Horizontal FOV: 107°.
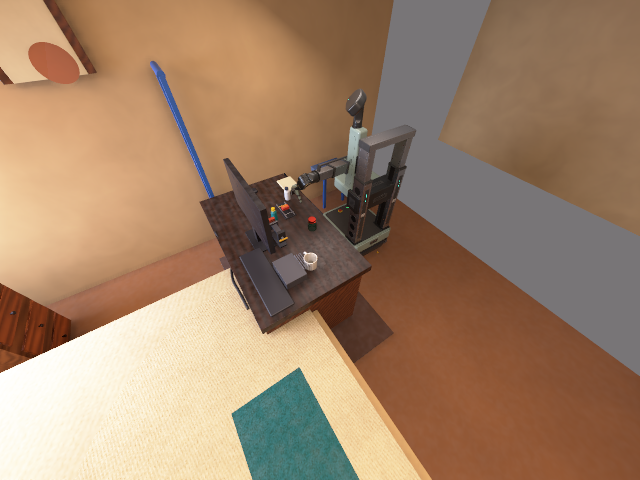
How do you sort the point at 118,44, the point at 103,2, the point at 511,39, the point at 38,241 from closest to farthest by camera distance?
1. the point at 103,2
2. the point at 118,44
3. the point at 38,241
4. the point at 511,39

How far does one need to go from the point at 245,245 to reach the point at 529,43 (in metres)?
3.893

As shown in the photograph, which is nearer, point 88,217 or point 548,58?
point 88,217

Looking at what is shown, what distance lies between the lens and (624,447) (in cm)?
145.0

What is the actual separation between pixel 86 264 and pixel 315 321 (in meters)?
2.097

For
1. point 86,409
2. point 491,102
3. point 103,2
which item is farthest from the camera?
point 491,102

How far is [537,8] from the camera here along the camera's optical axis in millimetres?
2572

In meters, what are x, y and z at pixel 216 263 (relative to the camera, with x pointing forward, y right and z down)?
(2.367, -1.036, 0.235)

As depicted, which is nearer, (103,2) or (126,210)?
(103,2)

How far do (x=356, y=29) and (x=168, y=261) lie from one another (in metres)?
2.751

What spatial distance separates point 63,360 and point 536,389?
291.5cm

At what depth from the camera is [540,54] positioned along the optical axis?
2692 millimetres

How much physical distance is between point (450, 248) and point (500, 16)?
2.905 metres

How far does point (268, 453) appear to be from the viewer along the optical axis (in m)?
1.000

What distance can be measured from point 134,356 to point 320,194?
2405 millimetres

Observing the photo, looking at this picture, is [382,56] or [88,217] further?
[382,56]

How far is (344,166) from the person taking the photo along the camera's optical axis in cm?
172.6

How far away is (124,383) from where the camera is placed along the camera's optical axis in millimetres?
1170

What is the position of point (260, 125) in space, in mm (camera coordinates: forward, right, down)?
(2090, -526, -1012)

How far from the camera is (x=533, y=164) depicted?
3152mm

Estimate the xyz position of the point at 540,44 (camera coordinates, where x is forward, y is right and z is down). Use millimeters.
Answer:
(2661, 2480, -2199)

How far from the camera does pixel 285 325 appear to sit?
1364mm

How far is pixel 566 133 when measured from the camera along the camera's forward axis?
2.774 meters
